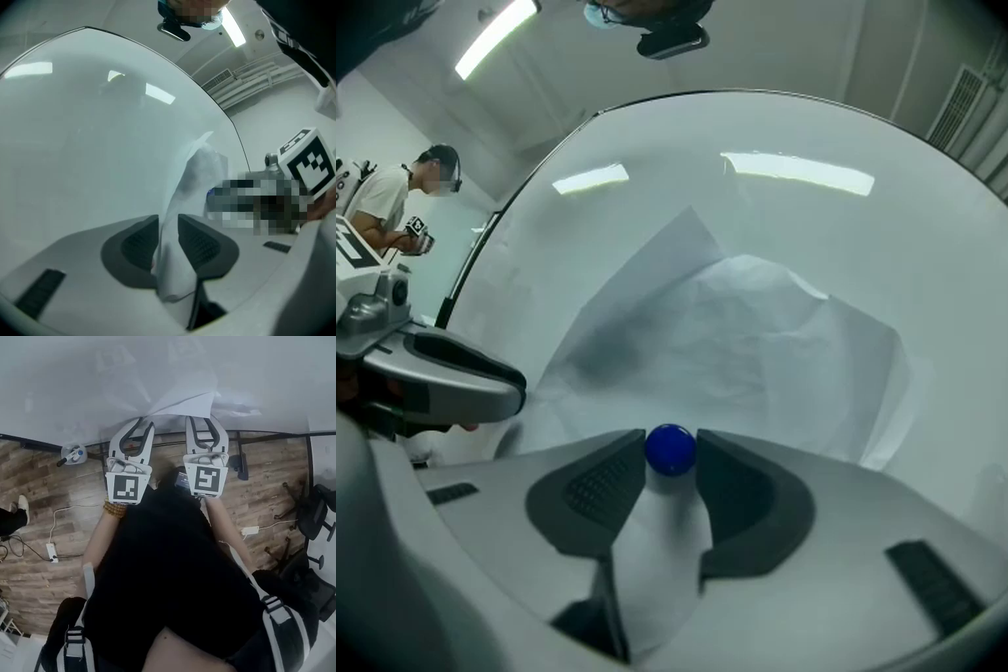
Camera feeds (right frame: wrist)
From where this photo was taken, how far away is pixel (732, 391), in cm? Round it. about 10 cm
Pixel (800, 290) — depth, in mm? about 98 mm
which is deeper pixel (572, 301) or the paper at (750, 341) pixel (572, 301)
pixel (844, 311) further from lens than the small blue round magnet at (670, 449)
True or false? false
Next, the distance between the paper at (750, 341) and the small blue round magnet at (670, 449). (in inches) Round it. about 3 in
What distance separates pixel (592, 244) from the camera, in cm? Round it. about 16 cm
